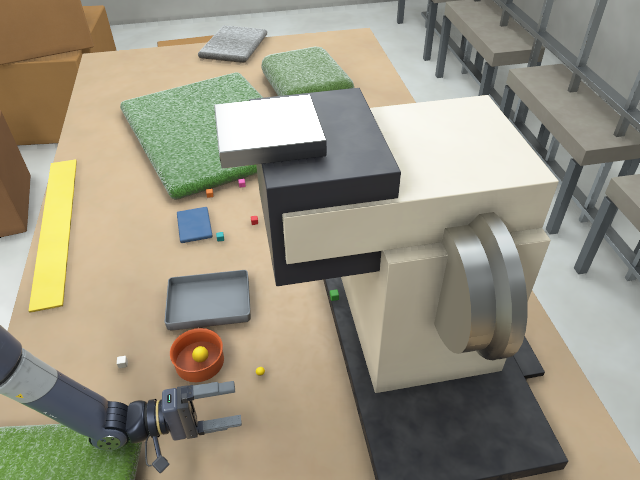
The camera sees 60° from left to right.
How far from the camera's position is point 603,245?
8.715 ft

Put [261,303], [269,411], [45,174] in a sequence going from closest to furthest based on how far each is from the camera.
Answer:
[269,411] < [261,303] < [45,174]

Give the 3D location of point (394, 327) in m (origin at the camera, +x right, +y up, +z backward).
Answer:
(0.135, -0.159, -1.013)

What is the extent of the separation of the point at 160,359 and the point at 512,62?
2644 mm

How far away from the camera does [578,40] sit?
12.519 ft

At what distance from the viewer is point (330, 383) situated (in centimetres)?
121.5

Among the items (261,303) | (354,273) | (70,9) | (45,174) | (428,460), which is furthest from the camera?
(45,174)

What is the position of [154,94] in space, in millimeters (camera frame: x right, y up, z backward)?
(-610, 536, -2057)

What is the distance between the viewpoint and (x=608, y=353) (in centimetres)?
221.3

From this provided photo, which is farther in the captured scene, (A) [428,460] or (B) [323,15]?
(B) [323,15]

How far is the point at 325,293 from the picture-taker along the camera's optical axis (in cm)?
140.3

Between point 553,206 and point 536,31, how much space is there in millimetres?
923

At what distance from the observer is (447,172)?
900 millimetres

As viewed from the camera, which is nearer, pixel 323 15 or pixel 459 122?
pixel 459 122

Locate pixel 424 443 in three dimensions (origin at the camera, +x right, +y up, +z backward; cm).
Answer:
(20.2, -39.3, -107.6)

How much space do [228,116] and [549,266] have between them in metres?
2.09

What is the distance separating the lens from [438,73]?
385.5 centimetres

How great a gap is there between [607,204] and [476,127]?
5.032 ft

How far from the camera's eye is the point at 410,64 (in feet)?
13.24

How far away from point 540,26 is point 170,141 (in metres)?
2.10

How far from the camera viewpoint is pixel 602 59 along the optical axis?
3601mm

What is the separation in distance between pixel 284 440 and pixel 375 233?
1.650 ft

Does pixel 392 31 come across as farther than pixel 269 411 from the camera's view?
Yes
